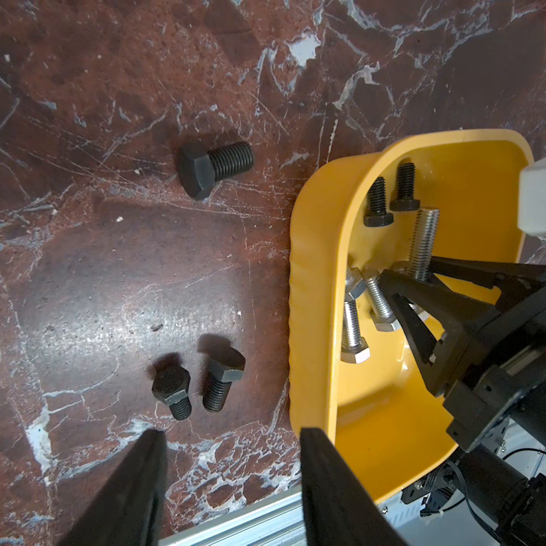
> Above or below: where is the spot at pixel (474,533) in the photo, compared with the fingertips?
below
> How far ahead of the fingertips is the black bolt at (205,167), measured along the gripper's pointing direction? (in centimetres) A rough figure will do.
10 centimetres
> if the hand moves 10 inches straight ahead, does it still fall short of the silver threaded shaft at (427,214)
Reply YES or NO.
NO
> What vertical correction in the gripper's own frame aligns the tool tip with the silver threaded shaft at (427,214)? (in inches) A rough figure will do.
1 inch up
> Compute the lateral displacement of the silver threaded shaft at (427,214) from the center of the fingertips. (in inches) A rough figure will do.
5 inches right
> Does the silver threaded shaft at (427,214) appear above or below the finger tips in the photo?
above
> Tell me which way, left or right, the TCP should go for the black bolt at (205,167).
left
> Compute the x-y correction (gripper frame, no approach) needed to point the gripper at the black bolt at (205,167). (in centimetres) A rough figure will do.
1 centimetre left, 6 centimetres up
